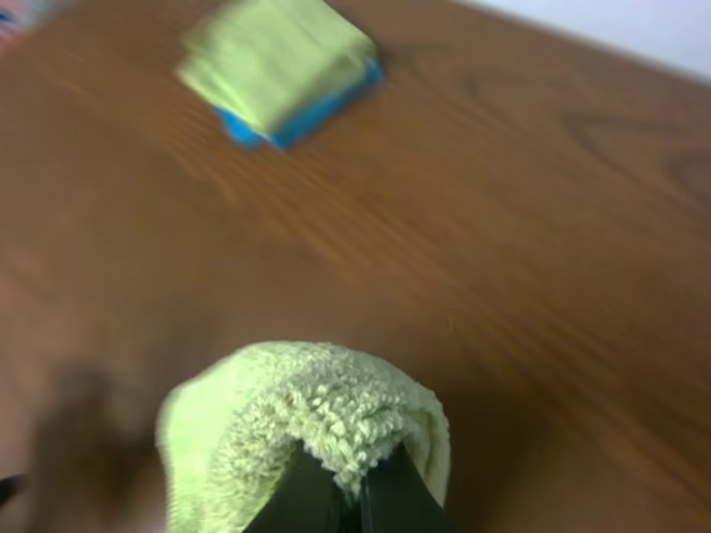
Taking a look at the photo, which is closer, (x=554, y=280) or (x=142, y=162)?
(x=554, y=280)

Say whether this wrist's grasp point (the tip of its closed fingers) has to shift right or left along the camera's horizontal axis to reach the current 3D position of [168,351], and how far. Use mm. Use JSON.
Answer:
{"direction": "left", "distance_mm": 160}

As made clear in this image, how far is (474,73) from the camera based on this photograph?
0.49 meters

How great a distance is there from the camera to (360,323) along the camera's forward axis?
15.54 inches

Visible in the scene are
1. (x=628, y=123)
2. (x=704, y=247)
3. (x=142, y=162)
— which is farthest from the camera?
(x=142, y=162)

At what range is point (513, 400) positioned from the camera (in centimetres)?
34.9

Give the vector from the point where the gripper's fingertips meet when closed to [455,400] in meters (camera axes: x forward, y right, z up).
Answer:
(0.261, 0.076, -0.064)

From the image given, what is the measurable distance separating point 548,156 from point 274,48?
273 mm

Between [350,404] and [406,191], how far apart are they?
0.38 metres

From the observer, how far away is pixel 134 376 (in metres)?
0.41

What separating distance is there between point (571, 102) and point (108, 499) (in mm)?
527

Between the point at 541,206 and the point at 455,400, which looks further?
the point at 541,206

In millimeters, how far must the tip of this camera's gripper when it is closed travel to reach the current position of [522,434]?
283

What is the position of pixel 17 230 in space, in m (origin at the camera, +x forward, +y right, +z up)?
(0.507, -0.366, 0.039)

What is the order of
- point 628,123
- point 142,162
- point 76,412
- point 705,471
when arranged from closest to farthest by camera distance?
1. point 705,471
2. point 76,412
3. point 628,123
4. point 142,162

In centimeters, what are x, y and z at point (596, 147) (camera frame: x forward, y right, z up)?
(43.0, 21.4, 10.6)

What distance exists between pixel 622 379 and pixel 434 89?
32.1 centimetres

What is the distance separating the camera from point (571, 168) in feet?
1.40

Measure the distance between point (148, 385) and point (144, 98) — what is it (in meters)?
0.35

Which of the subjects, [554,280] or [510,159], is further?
[510,159]

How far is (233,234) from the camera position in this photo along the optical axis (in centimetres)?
45.6

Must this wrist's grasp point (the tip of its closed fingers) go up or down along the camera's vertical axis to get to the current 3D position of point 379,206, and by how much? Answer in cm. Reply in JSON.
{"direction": "up", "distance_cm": 8.9}

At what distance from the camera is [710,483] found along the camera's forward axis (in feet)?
1.01

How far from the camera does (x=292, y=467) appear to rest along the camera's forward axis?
71mm

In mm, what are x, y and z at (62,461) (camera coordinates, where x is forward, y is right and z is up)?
(386, -240, -160)

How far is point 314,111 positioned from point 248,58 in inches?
3.13

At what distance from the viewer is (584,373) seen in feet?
1.15
